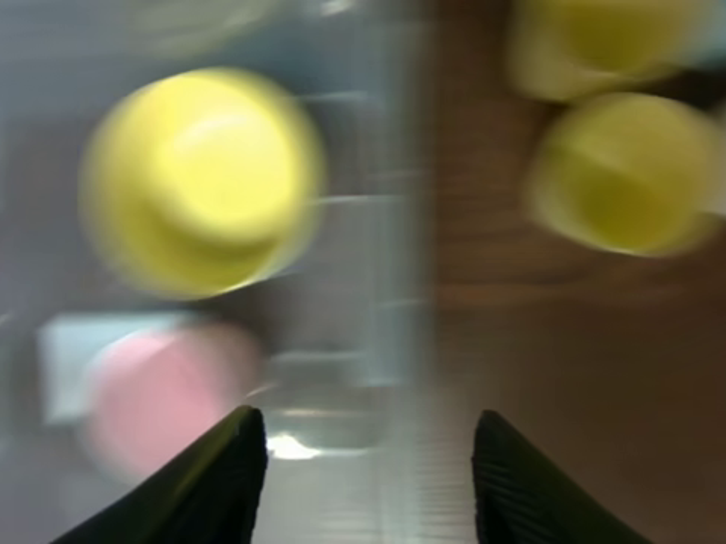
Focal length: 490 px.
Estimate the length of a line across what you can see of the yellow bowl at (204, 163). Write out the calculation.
Real size ≈ 17.4 cm
Edge pixels: (85, 222), (319, 144)
Size in the image = sqrt((319 - 85)^2 + (222 - 144)^2) = 247 px
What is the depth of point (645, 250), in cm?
23.6
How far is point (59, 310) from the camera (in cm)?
34.9
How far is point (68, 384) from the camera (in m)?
0.351
